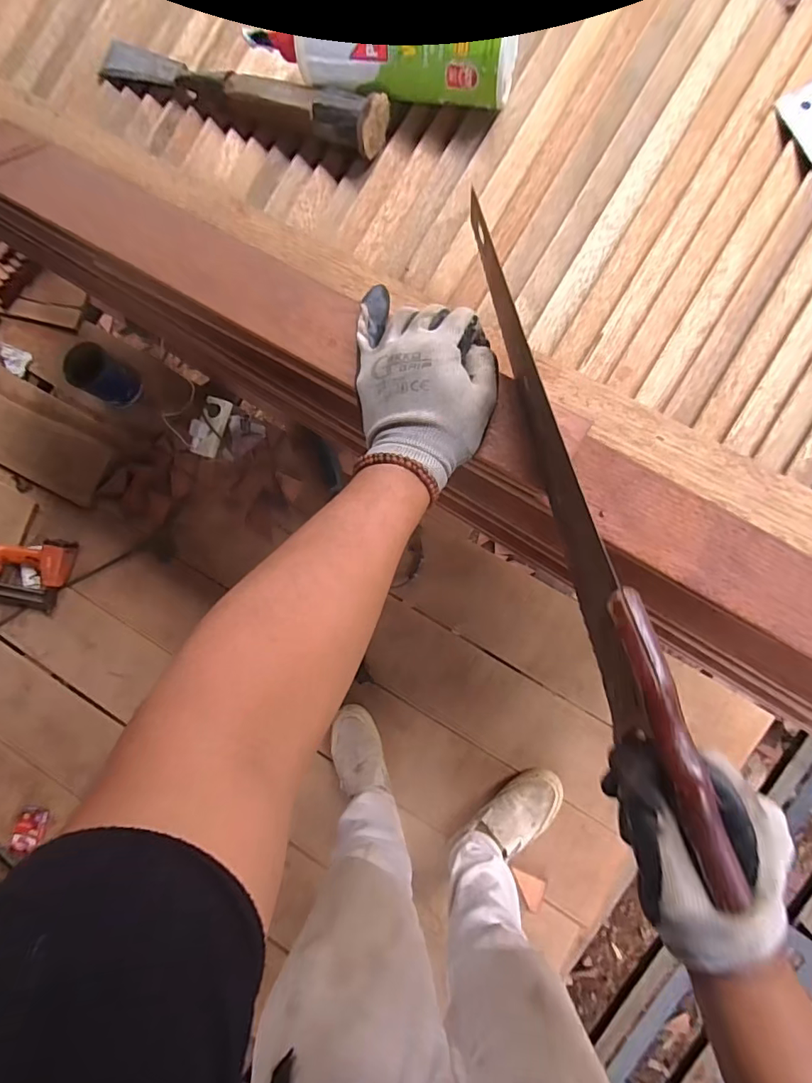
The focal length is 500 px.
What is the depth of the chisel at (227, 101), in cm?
46.3
